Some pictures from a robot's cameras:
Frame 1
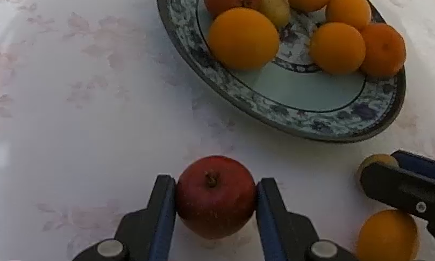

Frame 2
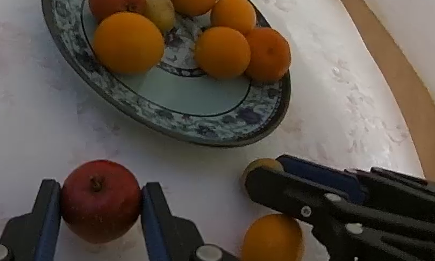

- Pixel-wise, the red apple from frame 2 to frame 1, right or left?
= right
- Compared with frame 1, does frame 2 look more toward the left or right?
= right
